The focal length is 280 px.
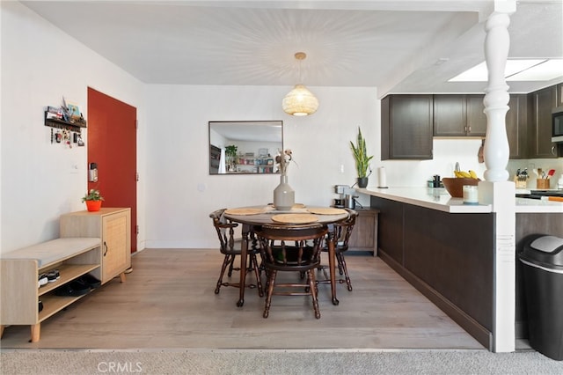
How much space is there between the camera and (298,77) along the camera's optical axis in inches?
153

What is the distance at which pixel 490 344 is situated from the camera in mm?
1846

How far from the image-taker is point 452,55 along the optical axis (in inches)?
107

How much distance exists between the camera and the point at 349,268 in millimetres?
3455

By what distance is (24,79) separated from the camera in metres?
2.27

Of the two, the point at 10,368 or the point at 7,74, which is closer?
the point at 10,368

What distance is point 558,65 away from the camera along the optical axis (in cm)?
309

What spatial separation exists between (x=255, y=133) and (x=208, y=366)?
3220 millimetres

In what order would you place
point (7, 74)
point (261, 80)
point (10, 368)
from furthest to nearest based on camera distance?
1. point (261, 80)
2. point (7, 74)
3. point (10, 368)

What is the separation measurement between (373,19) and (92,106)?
3018mm

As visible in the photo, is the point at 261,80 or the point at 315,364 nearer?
the point at 315,364

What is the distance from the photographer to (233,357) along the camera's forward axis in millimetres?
1765

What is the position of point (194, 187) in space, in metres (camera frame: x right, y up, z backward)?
(-1.34, -0.01, -4.33)

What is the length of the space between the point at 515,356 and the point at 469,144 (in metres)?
3.39

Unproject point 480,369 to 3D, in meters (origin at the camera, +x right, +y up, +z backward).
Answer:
(1.19, -1.08, -1.68)

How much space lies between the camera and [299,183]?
14.3ft

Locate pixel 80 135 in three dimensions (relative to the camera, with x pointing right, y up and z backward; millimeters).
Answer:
(-2087, 543, -2914)

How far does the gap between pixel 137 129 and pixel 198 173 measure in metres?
1.05

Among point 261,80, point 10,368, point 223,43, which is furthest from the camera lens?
point 261,80

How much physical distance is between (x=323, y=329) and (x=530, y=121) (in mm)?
4296

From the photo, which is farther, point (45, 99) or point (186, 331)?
point (45, 99)

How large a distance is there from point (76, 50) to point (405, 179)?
4497mm

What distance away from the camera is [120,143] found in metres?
3.63
